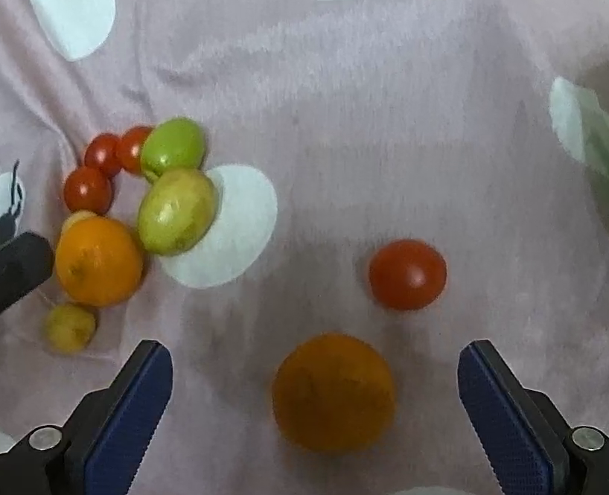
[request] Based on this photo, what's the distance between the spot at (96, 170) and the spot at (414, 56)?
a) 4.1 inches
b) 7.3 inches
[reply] b)
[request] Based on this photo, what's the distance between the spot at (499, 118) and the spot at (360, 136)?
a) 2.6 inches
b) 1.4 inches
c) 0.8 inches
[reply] a)
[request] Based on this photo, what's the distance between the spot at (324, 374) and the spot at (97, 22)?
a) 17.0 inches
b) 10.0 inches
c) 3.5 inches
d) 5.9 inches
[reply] b)
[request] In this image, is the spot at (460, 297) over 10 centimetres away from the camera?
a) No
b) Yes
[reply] b)
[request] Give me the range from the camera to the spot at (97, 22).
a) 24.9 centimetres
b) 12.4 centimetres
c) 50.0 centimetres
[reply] a)
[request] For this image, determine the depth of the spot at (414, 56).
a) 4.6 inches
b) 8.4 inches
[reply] b)
